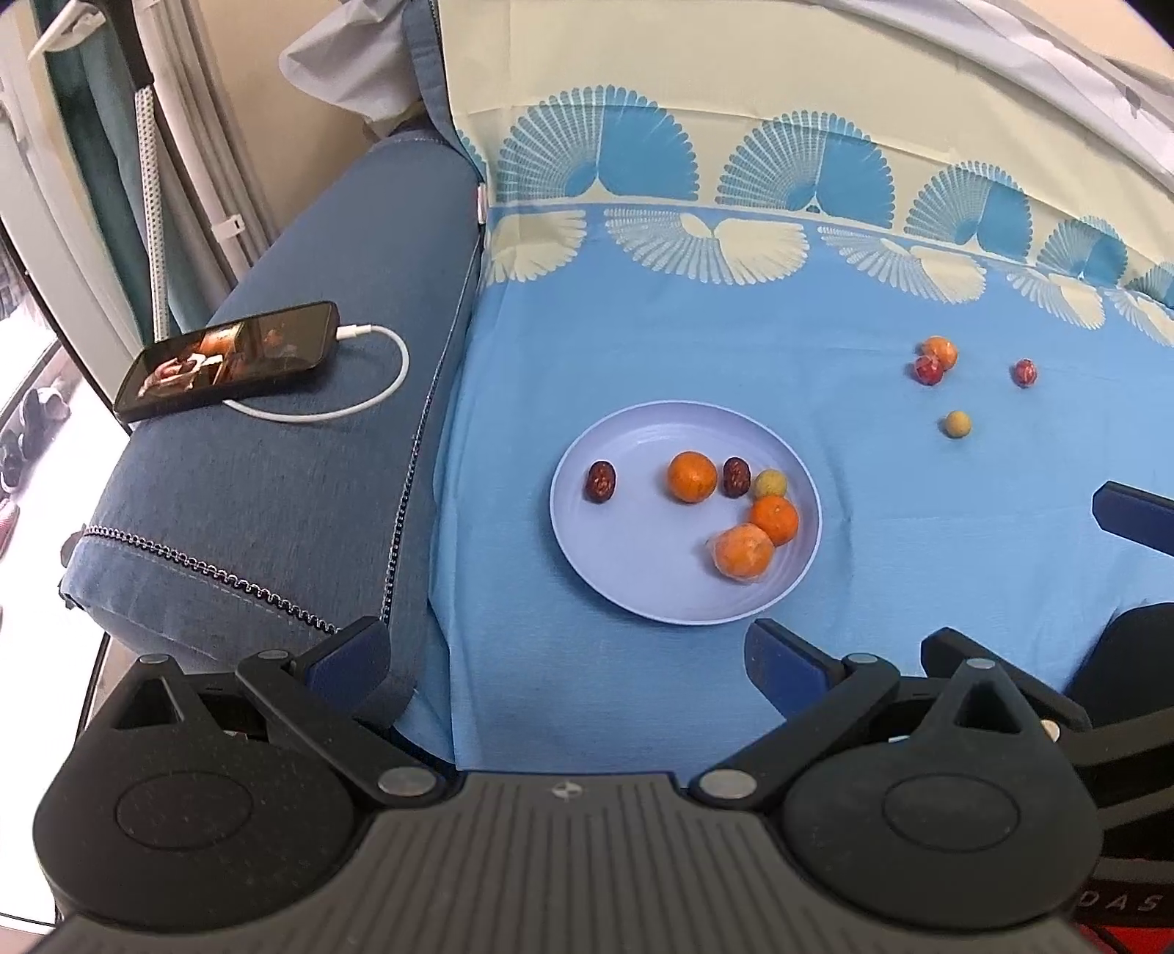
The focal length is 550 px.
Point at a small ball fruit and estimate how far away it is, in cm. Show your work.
Location: (772, 514)
Opposite edges: (757, 500), (795, 535)
Apparent size = √((795 − 757)² + (535 − 500)²) = 52 px
Actual size ≈ 3.7 cm
Depth = focal length × actual size ÷ apparent size = 550 × 3.7 ÷ 52 = 39.1 cm
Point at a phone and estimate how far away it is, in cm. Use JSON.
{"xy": [266, 352], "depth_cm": 29.6}
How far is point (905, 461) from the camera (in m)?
0.42
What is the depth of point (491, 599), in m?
0.37
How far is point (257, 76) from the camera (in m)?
0.63
